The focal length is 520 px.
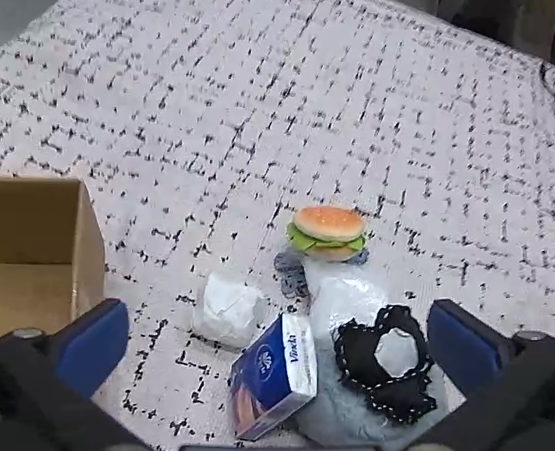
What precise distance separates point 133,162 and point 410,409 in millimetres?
297

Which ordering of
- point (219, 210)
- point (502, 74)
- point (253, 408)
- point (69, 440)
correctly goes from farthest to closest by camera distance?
point (502, 74), point (219, 210), point (253, 408), point (69, 440)

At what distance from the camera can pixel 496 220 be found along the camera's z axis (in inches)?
17.57

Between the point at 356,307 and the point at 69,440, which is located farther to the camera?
the point at 356,307

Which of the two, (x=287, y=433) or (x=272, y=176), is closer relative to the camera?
(x=287, y=433)

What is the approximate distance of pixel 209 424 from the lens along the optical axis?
31.5cm

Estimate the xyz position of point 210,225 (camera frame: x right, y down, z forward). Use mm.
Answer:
(-52, 0, 403)

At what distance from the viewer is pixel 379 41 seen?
0.601 m

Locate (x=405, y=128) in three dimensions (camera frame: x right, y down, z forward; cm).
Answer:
(13.1, -9.8, 51.3)

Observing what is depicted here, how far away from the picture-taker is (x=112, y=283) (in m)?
0.366

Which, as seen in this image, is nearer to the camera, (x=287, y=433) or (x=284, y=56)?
(x=287, y=433)

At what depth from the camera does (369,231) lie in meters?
0.422

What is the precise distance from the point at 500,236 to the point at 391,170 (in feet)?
0.386

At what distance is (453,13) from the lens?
0.871 meters

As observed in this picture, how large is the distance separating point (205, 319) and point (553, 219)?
1.144 ft

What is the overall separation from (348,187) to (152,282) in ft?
0.608

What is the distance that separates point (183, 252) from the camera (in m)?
0.386

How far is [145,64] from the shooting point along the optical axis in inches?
19.97

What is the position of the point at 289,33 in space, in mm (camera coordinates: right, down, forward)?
(13, -225, 582)

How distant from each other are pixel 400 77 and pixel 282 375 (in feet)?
1.343

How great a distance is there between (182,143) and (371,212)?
173mm

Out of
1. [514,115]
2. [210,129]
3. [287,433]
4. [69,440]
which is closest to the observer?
[69,440]

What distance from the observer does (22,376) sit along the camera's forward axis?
0.256 ft
